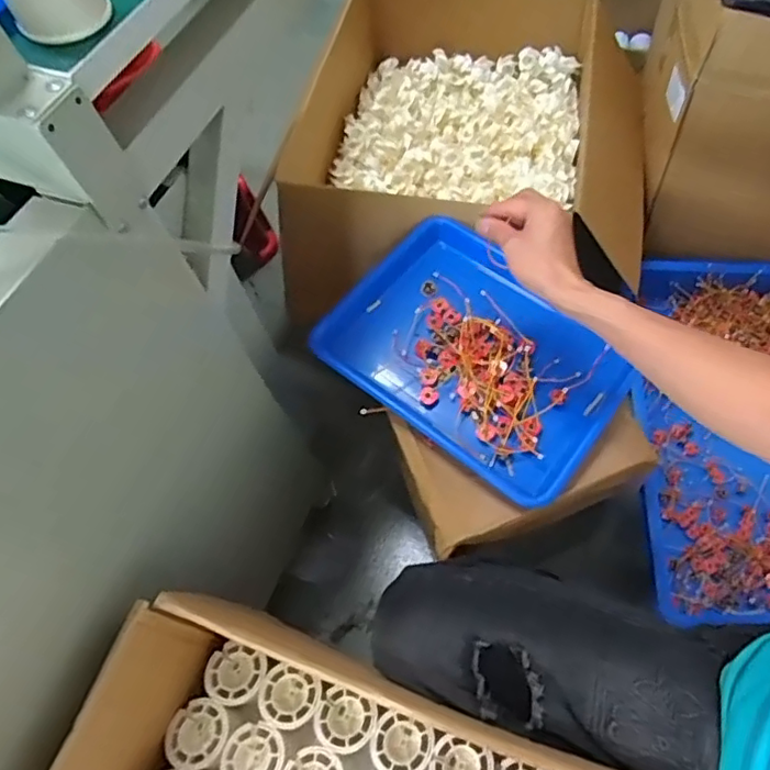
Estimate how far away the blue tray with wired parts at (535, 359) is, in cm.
74.6
